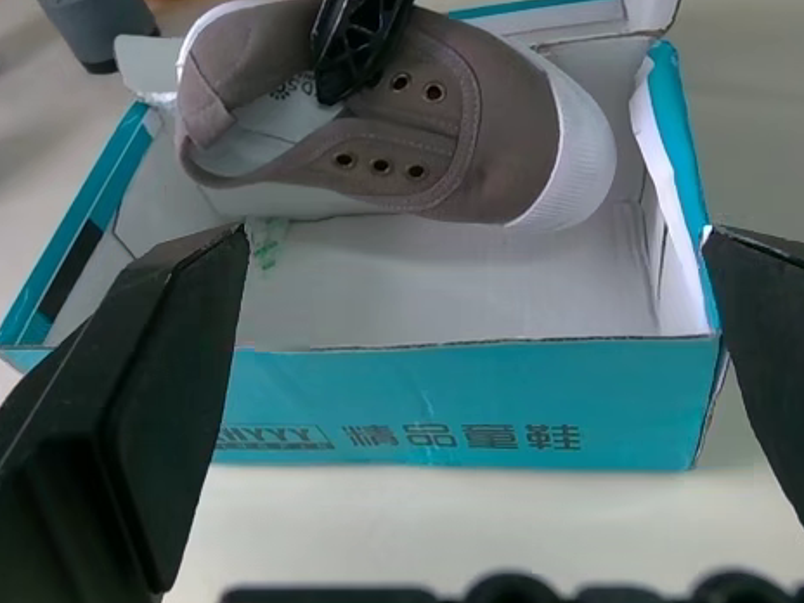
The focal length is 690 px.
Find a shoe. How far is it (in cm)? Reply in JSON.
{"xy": [473, 130], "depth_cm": 22.8}
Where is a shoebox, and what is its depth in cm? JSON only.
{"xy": [446, 368], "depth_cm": 18.6}
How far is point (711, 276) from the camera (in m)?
0.102
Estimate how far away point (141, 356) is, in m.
0.066
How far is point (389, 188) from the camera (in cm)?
23.9
